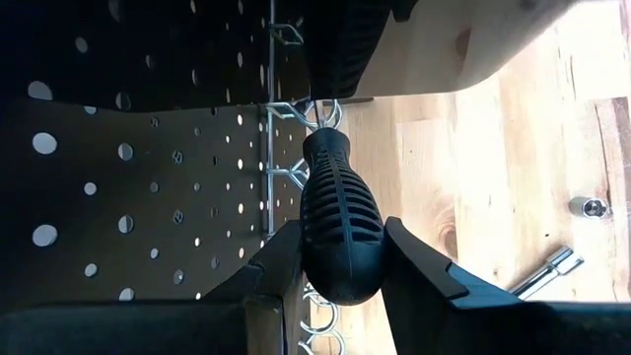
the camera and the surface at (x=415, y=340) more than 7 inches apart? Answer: No
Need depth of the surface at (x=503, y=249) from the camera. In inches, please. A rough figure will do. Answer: 11
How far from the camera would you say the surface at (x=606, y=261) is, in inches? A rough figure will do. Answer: 10
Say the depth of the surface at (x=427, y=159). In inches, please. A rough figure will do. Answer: 11
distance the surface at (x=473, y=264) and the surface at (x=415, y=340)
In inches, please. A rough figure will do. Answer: 9
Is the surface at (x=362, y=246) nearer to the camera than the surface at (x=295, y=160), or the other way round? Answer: surface at (x=362, y=246)
